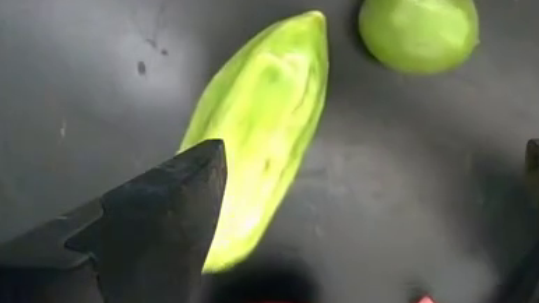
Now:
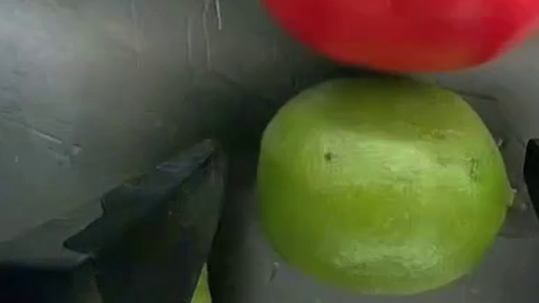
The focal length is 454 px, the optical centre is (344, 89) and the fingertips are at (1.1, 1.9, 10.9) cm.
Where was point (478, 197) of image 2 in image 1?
[467, 28]
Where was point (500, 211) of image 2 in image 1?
[473, 41]
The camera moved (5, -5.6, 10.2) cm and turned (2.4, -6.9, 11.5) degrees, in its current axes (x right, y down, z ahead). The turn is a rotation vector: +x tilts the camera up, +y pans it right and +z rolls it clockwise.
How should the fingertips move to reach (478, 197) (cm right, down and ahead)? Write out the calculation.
Match in image 1: (467, 28)
Lens distortion: small
With the camera's turn undone = (467, 28) rotated by (-2.4, 6.9, -11.5) degrees = (513, 16)
Parallax in y = 16 - 197 = -181 px
Pixels from centre = 16 - 89 = -73 px
Depth = (focal length × move down - pixels from centre × move ahead) / parallax = (454 × (-5.6) - (-73) × 10.2) / (-181) = (-2542.4 - (-744.6)) / (-181) = -1797.8 / (-181) = 9.9 cm
Right of the camera = (x - centre x) × depth / focal length = (478 - 344) × 9.9 / 454 = 2.9 cm
Down from the camera = (y - centre y) × depth / focal length = (197 - 89) × 9.9 / 454 = 2.4 cm
Offset = (right, down, depth) - fingertips = (2.9, 2.4, 9.9) - (1.1, 1.9, 10.9) = (1.8, 0.5, -1.0) cm
Between the fingers? yes
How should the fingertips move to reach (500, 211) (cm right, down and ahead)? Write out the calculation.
Match in image 1: (473, 41)
Lens distortion: small
With the camera's turn undone = (473, 41) rotated by (-2.4, 6.9, -11.5) degrees = (522, 27)
Parallax in y = 27 - 211 = -184 px
Pixels from centre = 27 - 89 = -62 px
Depth = (focal length × move down - pixels from centre × move ahead) / parallax = (454 × (-5.6) - (-62) × 10.2) / (-184) = (-2542.4 - (-632.4)) / (-184) = -1910 / (-184) = 10.4 cm
Right of the camera = (x - centre x) × depth / focal length = (500 - 344) × 10.4 / 454 = 3.6 cm
Down from the camera = (y - centre y) × depth / focal length = (211 - 89) × 10.4 / 454 = 2.8 cm
Offset = (right, down, depth) - fingertips = (3.6, 2.8, 10.4) - (1.1, 1.9, 10.9) = (2.5, 0.9, -0.5) cm
Between the fingers? maybe
